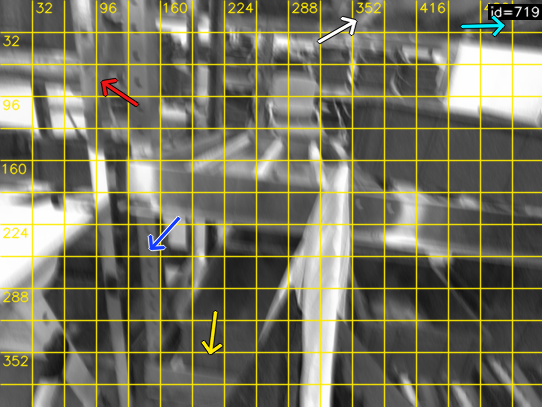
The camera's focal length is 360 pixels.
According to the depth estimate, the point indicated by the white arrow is 130 cm from the camera.
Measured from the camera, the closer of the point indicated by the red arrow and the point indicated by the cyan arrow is the point indicated by the red arrow.
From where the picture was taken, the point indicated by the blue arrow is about 92 cm away.
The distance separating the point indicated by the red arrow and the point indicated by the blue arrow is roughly 41 cm.
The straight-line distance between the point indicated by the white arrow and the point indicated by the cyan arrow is 50 cm.
